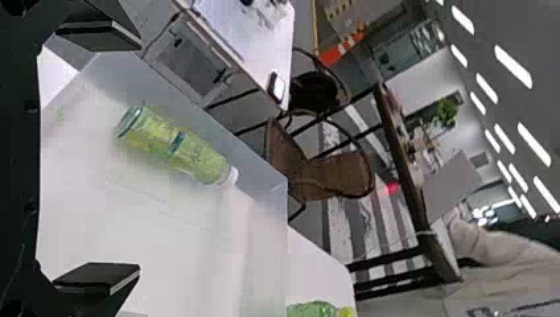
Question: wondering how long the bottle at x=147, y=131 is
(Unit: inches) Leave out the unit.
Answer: 7.2

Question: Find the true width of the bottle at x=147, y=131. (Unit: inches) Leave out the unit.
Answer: 2.2

